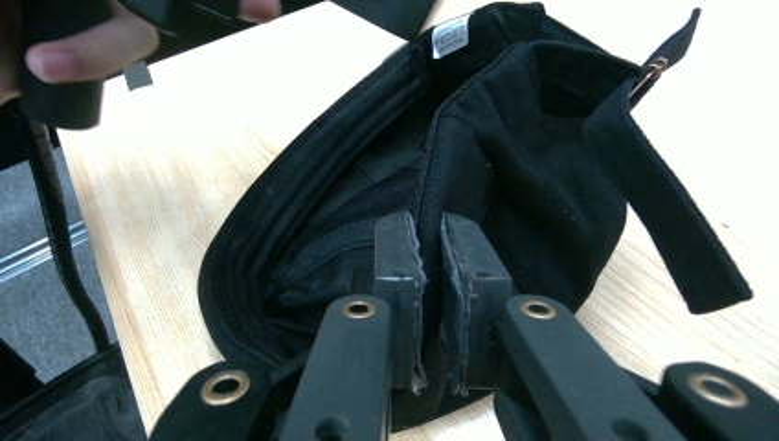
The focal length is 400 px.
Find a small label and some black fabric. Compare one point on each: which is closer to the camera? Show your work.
Small label: pixel (451, 32), depth: about 20.6 cm
Black fabric: pixel (465, 133), depth: about 12.6 cm
Depths: 12.6 < 20.6
Closer: black fabric
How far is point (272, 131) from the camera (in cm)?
28.7
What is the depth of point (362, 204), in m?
0.208
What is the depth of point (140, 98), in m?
0.335
